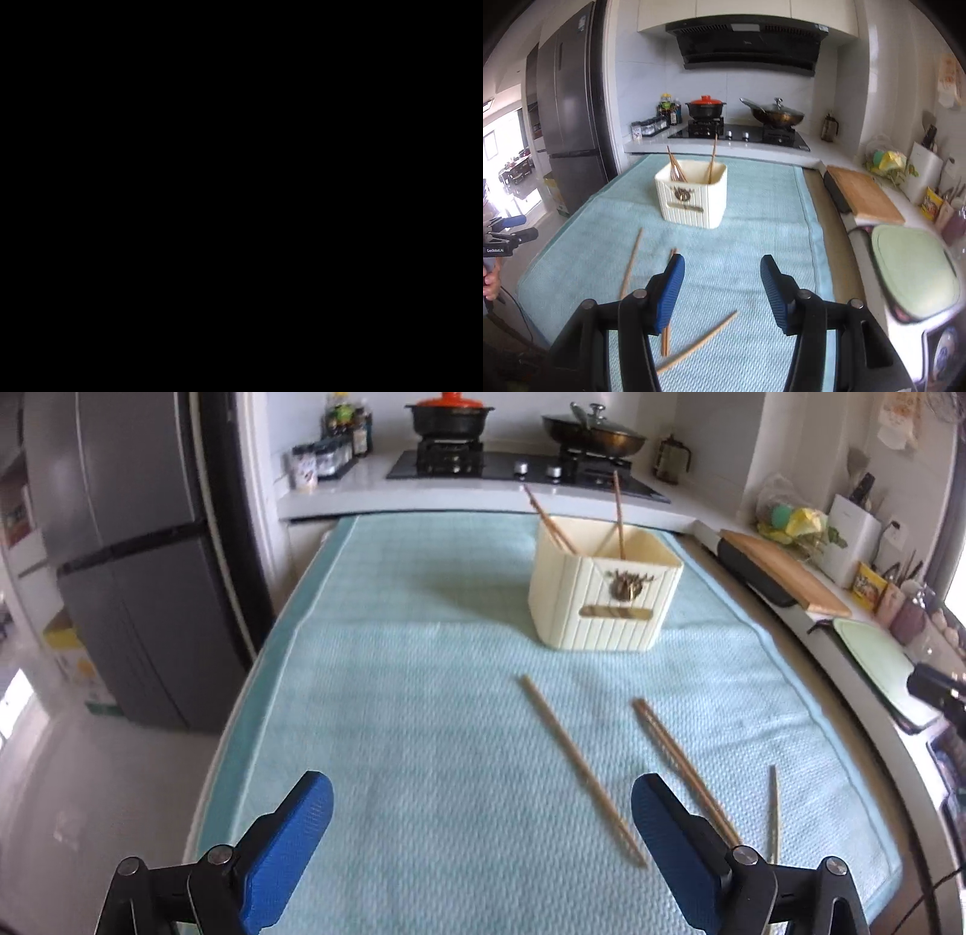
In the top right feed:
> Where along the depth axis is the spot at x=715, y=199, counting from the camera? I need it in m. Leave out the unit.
0.423
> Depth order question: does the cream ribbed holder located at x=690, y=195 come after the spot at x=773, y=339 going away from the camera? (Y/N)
Y
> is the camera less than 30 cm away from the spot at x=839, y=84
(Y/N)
N
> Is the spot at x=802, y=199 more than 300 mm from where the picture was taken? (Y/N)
Y
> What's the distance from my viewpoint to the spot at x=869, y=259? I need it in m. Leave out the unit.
0.294
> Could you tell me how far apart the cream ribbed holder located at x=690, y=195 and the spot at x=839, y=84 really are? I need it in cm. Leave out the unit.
126.1
